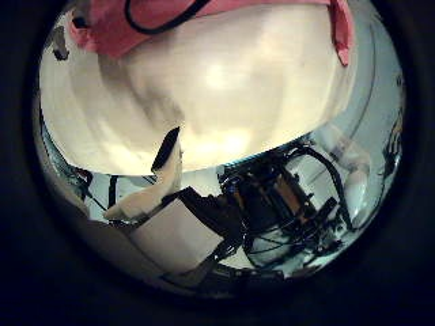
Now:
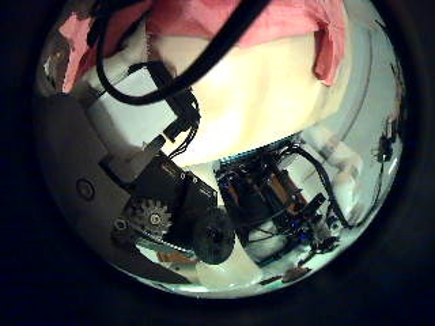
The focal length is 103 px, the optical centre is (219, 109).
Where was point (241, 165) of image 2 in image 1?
[247, 168]
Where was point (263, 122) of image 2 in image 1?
[275, 121]
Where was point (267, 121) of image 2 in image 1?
[280, 119]
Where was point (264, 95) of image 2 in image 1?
[278, 87]
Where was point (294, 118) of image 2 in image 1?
[307, 116]
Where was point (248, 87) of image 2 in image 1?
[259, 75]
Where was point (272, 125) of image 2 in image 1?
[285, 124]
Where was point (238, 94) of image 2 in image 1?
[248, 83]
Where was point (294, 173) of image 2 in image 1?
[300, 175]
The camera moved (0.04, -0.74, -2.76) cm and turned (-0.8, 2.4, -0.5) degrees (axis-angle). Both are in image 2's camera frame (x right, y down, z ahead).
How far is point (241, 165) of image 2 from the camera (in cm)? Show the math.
Same point in image 1: (247, 168)
Lens distortion: too large to triangulate
Estimated depth ≈ 33.1 cm
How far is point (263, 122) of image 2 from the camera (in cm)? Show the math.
Same point in image 1: (275, 121)
Lens distortion: too large to triangulate
Estimated depth ≈ 17.0 cm
